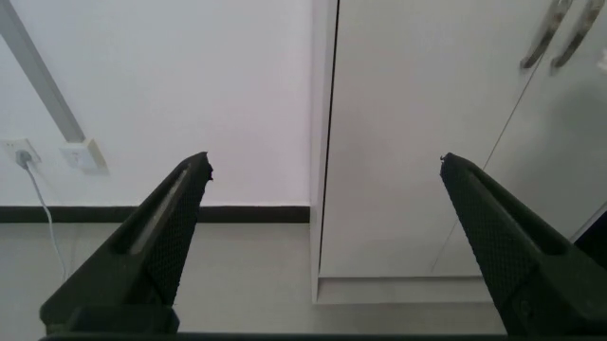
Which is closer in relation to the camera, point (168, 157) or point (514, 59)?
point (514, 59)

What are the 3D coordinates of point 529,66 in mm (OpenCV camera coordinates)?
(224, -105, 298)

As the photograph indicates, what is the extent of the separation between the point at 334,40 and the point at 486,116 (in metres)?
0.191

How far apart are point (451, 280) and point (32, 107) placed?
35.43 inches

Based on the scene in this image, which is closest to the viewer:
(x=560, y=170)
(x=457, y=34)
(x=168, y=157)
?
(x=457, y=34)

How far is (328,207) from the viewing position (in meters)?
0.419

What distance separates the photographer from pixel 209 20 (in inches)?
18.63

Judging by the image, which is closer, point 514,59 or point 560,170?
point 514,59

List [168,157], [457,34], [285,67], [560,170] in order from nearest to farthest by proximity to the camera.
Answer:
[457,34] → [560,170] → [285,67] → [168,157]

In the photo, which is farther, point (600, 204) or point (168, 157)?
point (168, 157)

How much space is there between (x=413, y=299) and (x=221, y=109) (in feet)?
1.796

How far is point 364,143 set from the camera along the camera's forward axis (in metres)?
0.351

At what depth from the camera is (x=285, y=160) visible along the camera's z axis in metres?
0.644

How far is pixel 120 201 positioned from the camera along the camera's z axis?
710 mm

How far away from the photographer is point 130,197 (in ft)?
2.305

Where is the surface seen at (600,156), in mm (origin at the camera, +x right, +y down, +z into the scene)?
(372, -21, 378)

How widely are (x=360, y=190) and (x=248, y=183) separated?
1.127 feet

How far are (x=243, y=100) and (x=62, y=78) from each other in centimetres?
30.8

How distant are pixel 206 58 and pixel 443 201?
42.8cm

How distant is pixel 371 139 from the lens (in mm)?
347

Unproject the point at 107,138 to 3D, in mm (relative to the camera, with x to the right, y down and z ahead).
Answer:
(-379, -68, 602)

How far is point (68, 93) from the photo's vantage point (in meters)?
0.541

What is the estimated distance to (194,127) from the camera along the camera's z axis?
0.589 m
